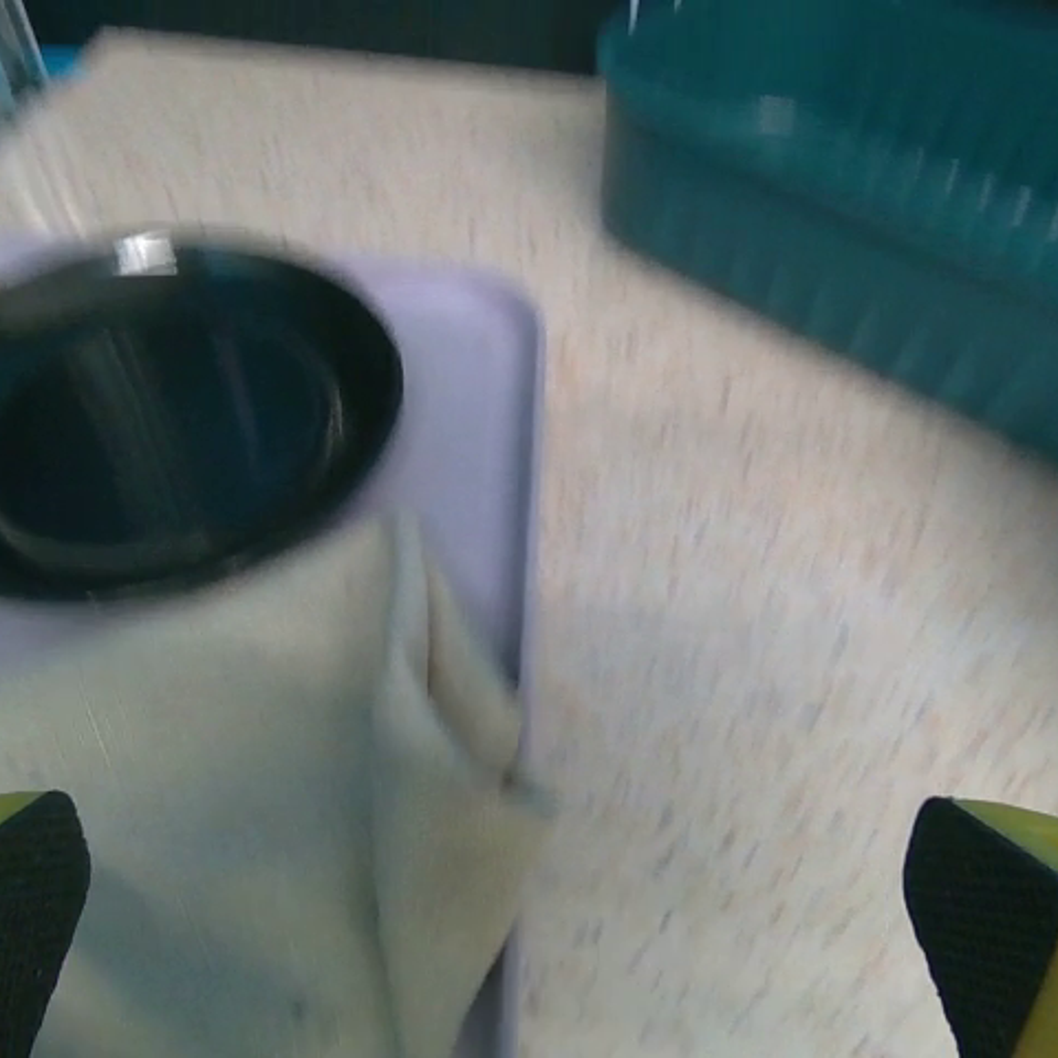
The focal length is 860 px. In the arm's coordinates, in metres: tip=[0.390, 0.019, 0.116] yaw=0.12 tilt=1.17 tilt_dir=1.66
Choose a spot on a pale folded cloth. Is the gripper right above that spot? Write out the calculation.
Pale folded cloth: pixel (219, 752)
Spot straight below the gripper: (469, 996)
Error right in the image: about -0.054 m
Error up in the image: about 0.046 m
Image right, in the arm's axes = (cos(yaw), sin(yaw)) = (cos(0.12), sin(0.12)) = (0.993, 0.120)
Image up, in the arm's axes = (-sin(yaw), cos(yaw)) = (-0.120, 0.993)
Move = error right * image right + error up * image up = -0.054 * (0.993, 0.120) + 0.046 * (-0.120, 0.993) = (-0.059, 0.039) m
Goal = tip + move = (0.390, 0.019) + (-0.059, 0.039) = (0.331, 0.058) m
Length of the move = sqrt((-0.059)^2 + 0.039^2) = 0.071 m
Lined up (within 0.02 m)? 0.071 >= 0.02, so no
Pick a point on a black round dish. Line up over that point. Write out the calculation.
Black round dish: pixel (131, 422)
Spot straight below the gripper: (469, 996)
Error right in the image: about -0.103 m
Error up in the image: about 0.152 m
Image right, in the arm's axes = (cos(yaw), sin(yaw)) = (cos(0.12), sin(0.12)) = (0.993, 0.120)
Image up, in the arm's axes = (-sin(yaw), cos(yaw)) = (-0.120, 0.993)
Move = error right * image right + error up * image up = -0.103 * (0.993, 0.120) + 0.152 * (-0.120, 0.993) = (-0.121, 0.139) m
Goal = tip + move = (0.390, 0.019) + (-0.121, 0.139) = (0.269, 0.158) m
Length of the move = sqrt((-0.121)^2 + 0.139^2) = 0.184 m
Already lined up (within 0.02 m)? 0.184 >= 0.02, so no
